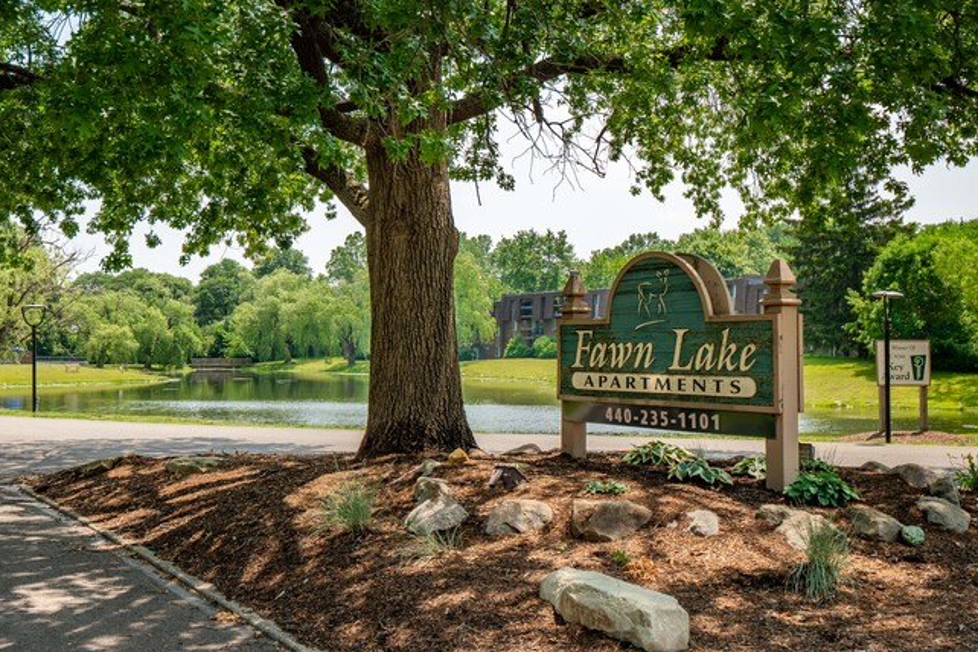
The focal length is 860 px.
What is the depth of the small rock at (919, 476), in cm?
677.0
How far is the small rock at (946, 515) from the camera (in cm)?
577.0
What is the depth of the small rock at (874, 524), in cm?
553.1
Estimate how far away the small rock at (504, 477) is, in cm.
667.2
